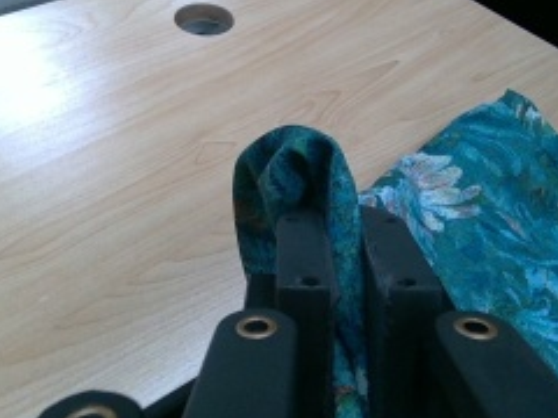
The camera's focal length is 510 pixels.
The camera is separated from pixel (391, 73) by 16.0 inches.
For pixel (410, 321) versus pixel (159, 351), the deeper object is pixel (159, 351).
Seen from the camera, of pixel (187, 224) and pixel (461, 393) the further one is pixel (187, 224).
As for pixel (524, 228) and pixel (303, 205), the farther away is pixel (524, 228).
